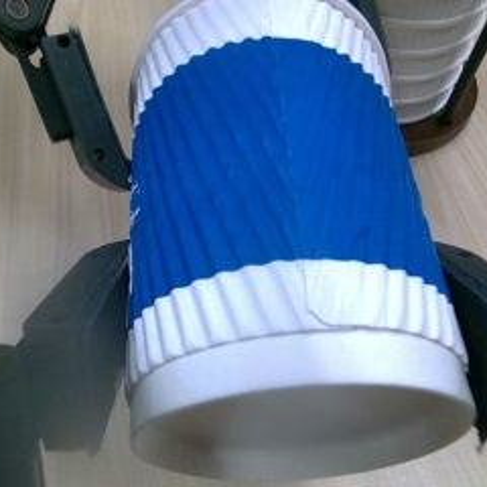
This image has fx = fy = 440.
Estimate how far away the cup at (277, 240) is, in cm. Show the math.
True size ≈ 5.4 cm
Opposite edges: (130, 240), (431, 240)
Size in pixels = 431 - 130 = 301 px
Depth = focal length * true size / size in pixels = 440 * 5.4 / 301 = 7.9 cm
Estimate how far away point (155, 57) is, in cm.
9.9
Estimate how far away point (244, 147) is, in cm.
7.5
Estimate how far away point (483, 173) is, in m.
0.247
